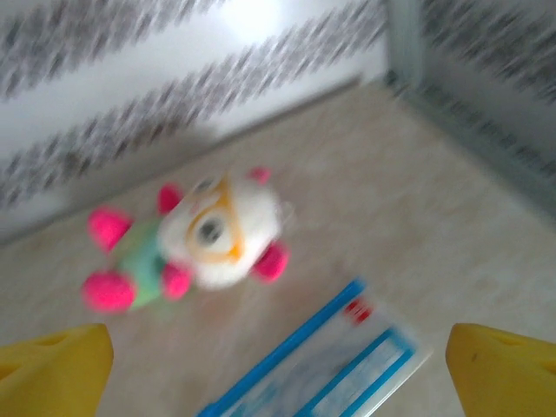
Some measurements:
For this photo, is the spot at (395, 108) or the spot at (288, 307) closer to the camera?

The spot at (288, 307).

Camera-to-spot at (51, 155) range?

About 487 mm.

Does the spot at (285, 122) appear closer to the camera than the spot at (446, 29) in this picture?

No.

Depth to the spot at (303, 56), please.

About 502 mm.

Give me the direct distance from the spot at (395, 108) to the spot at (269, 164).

About 188 mm.

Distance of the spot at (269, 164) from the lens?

About 462 mm.

